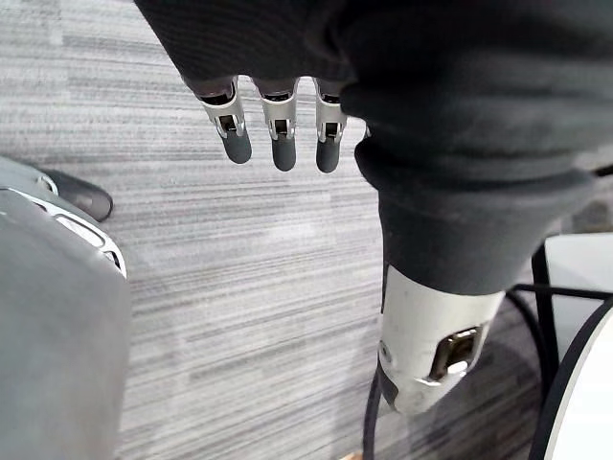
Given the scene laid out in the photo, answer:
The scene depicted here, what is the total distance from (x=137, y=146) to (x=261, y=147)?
218 millimetres

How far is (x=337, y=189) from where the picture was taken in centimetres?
65.8

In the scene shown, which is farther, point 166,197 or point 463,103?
point 166,197

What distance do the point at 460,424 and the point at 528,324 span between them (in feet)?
1.286

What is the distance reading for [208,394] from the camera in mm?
538

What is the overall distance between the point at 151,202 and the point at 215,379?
13.47 inches

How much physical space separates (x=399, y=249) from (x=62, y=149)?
0.576 m

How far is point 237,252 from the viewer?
22.11 inches

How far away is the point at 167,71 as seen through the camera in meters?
0.520

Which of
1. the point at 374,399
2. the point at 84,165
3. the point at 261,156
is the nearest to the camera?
the point at 84,165

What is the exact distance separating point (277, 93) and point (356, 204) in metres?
0.554

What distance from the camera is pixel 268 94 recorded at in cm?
13.9

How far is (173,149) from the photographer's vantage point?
0.521 meters

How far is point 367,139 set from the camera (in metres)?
0.070

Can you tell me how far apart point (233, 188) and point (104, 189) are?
0.672ft

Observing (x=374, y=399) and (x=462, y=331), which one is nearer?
(x=462, y=331)

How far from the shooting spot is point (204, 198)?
21.21 inches

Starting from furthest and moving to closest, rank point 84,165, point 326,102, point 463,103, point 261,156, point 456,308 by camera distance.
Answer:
1. point 261,156
2. point 84,165
3. point 326,102
4. point 456,308
5. point 463,103

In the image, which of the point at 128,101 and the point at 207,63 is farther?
the point at 128,101

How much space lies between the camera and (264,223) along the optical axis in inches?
23.04

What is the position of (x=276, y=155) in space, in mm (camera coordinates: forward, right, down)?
(195, -26, -56)

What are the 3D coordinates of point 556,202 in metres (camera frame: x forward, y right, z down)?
(0.056, 0.046, -0.007)

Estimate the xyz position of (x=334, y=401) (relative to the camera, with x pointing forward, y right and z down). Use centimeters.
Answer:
(64.6, 4.4, 35.9)
